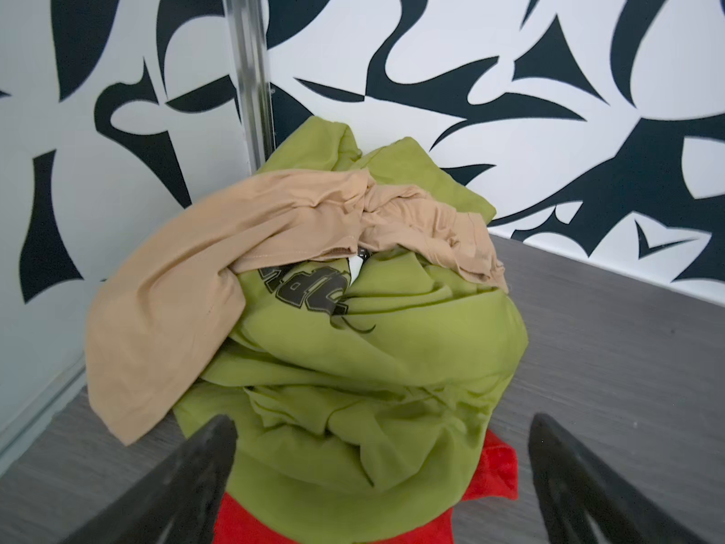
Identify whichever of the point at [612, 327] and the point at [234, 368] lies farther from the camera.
the point at [612, 327]
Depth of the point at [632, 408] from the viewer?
about 30.0 centimeters
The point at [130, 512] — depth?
about 6.4 centimeters
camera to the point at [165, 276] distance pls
about 23.7 centimeters
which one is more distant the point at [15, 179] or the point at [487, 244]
the point at [487, 244]
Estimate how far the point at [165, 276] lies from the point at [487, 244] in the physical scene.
about 30.8 centimeters
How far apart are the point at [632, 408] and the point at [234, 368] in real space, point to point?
about 37.7 centimeters
